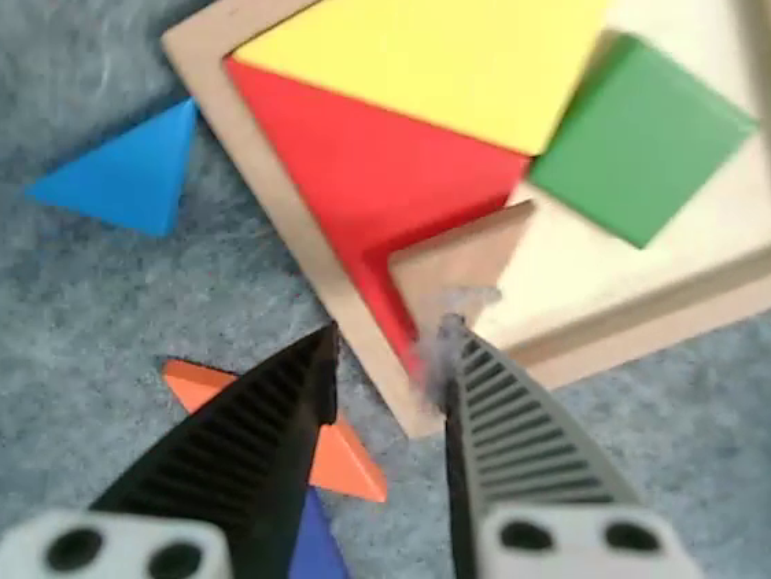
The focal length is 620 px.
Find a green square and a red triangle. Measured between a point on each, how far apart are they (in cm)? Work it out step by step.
Green square: pixel (639, 140), depth ≈ 13.0 cm
Red triangle: pixel (366, 169), depth ≈ 13.7 cm
Difference across the image ≈ 5.7 cm
Depth difference = 13.7 - 13.0 = 0.7 cm
Straight-line distance = √(difference across the image² + depth difference²) = √(5.7² + 0.7²) = 5.7 cm
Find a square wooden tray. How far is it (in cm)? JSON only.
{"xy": [207, 43], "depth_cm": 12.7}
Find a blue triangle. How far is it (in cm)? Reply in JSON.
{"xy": [125, 174], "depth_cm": 14.1}
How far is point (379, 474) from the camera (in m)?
0.188
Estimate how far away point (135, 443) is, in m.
0.192
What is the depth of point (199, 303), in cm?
16.8
